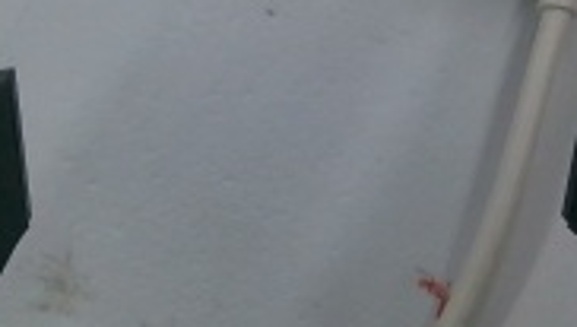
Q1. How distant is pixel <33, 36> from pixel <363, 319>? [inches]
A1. 5.2 in

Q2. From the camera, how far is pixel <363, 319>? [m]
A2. 0.188 m

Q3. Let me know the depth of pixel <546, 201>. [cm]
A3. 18.8 cm

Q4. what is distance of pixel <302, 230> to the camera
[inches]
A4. 7.6 in

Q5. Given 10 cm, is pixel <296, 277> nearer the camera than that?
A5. no

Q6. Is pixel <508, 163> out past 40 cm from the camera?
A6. no

